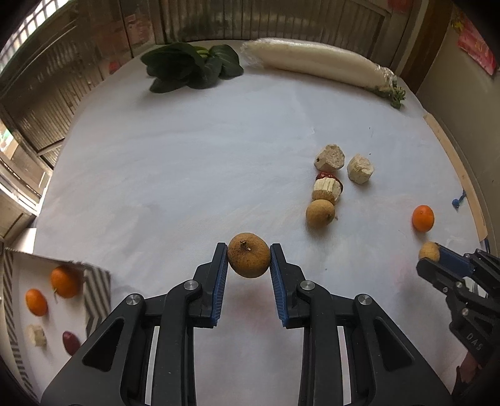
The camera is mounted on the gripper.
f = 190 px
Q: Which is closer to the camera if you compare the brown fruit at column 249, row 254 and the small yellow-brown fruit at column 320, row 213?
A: Pretty sure it's the brown fruit.
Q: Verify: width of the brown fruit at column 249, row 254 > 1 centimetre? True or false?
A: true
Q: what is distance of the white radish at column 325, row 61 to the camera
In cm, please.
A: The depth is 24.6 centimetres.
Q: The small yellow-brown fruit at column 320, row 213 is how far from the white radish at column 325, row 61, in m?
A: I get 0.284 metres.
